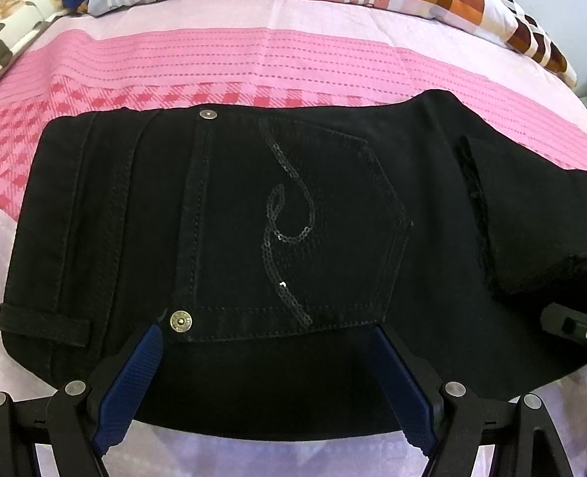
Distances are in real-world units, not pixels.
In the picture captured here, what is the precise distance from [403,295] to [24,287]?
0.188 m

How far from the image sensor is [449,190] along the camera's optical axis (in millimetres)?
179

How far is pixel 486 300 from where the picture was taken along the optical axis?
0.153m

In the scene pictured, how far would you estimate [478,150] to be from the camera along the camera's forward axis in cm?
19.9

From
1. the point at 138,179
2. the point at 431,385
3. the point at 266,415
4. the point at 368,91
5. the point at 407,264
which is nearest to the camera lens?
the point at 431,385

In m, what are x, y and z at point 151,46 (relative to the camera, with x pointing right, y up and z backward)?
(-0.155, 0.220, -0.265)

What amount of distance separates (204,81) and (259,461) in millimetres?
279

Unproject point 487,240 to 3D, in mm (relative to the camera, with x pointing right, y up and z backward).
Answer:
(128, -1, -170)

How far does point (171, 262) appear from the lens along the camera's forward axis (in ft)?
0.414

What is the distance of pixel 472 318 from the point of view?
0.148 metres

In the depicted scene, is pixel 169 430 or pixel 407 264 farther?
pixel 407 264

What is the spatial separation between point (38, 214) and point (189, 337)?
10.0 cm

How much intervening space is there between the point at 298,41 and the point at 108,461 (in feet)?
1.270

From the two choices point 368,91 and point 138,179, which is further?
point 368,91

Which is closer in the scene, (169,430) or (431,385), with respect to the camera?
(431,385)

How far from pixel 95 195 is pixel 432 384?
0.160 meters

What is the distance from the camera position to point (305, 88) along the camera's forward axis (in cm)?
23.7

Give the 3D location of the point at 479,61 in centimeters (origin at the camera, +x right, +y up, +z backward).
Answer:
(29.1, 26.6, -33.9)

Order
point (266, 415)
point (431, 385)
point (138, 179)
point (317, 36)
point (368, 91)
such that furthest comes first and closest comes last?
1. point (317, 36)
2. point (368, 91)
3. point (138, 179)
4. point (266, 415)
5. point (431, 385)

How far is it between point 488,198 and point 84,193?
251mm

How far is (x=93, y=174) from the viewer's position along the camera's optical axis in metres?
0.126

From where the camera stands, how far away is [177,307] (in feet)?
0.398

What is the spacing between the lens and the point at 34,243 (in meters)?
0.107
